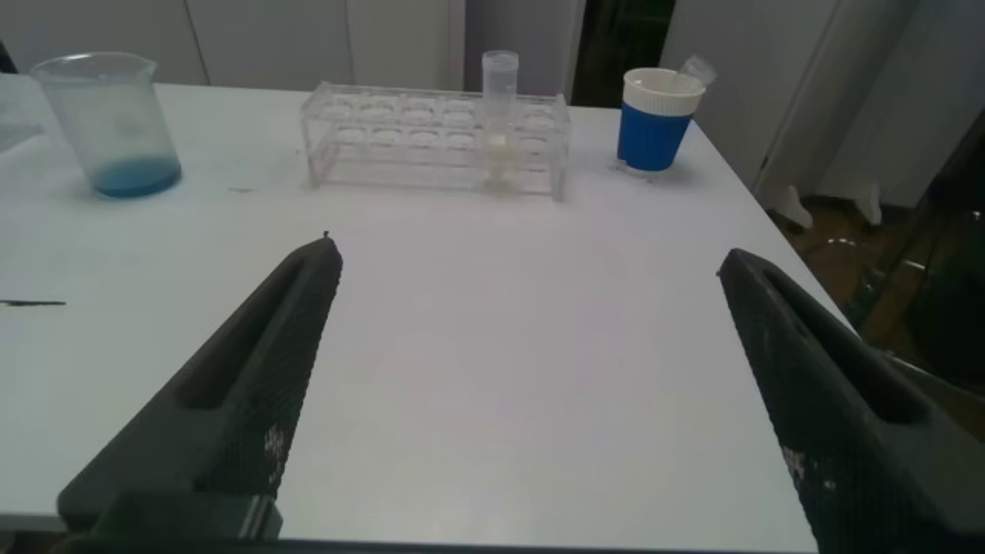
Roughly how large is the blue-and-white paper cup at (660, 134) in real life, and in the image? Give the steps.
Actual span ≈ 10.0 cm
Edges: (657, 170), (666, 70)
Apparent span = sqrt((666 - 657)^2 + (170 - 70)^2) = 100 px
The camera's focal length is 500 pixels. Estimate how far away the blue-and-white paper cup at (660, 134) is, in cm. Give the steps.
Depth = focal length * actual span / apparent span = 500 * 10.0 / 100 = 50.0 cm
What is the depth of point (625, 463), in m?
0.273
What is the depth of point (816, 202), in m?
1.863
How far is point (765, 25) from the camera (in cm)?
133.0
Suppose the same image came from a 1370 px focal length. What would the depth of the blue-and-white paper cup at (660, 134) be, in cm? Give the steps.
Depth = focal length * actual span / apparent span = 1370 * 10.0 / 100 = 137.0 cm
